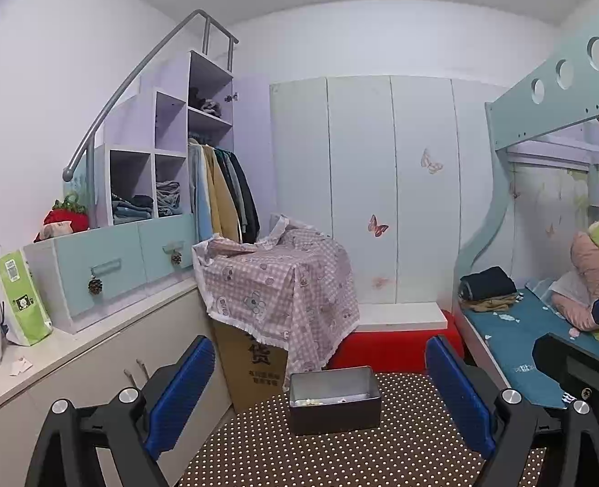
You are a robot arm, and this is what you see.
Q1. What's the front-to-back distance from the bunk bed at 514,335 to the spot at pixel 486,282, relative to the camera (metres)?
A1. approx. 0.33m

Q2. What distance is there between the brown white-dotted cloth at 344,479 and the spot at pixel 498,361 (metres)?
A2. approx. 0.96m

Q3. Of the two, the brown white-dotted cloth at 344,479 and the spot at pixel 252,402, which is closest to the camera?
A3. the brown white-dotted cloth at 344,479

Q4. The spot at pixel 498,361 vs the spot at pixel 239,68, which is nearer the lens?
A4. the spot at pixel 498,361

